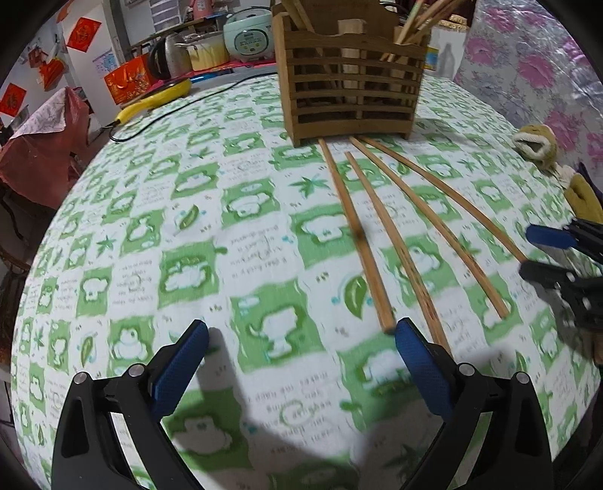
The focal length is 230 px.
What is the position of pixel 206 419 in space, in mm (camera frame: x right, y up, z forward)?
(-47, -79, 85)

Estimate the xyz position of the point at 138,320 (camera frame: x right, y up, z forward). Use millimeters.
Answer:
(-103, -40, 114)

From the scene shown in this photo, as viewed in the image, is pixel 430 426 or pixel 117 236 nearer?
pixel 430 426

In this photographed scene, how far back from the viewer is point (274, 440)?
8.2 centimetres

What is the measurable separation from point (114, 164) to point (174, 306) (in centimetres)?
29.2

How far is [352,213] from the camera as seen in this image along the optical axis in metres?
0.16

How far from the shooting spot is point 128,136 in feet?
1.00

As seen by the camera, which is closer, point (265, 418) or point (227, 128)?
point (265, 418)

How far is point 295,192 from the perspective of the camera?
17.2 centimetres

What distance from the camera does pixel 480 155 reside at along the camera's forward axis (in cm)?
21.4

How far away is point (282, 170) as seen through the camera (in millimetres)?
189

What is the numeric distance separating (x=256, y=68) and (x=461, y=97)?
2.009ft

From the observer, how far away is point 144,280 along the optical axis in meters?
0.13

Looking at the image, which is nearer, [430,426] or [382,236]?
[430,426]

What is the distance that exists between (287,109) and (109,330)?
0.24 meters

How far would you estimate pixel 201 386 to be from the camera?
0.10 metres

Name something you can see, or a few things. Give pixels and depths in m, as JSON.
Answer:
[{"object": "wooden holder", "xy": [351, 72], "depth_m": 0.158}, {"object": "table", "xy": [151, 211], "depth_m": 0.168}]

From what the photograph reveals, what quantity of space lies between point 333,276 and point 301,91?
16.2cm
